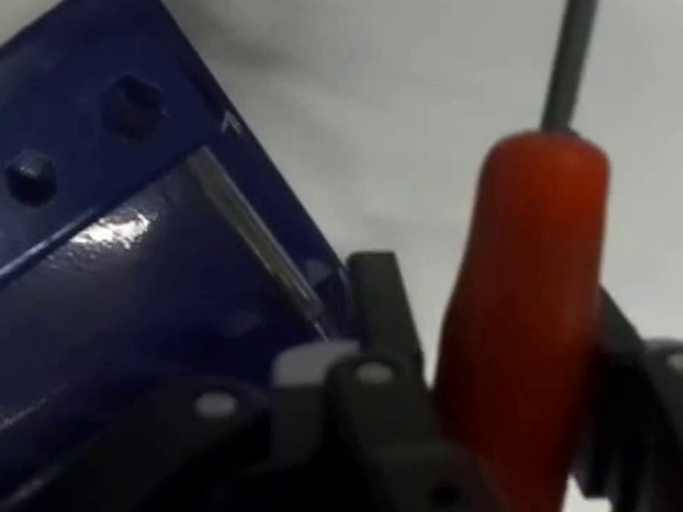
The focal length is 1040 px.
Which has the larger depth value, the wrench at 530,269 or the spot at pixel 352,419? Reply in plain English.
Comparing the wrench at 530,269 with the spot at pixel 352,419, the object at greater depth is the wrench at 530,269.
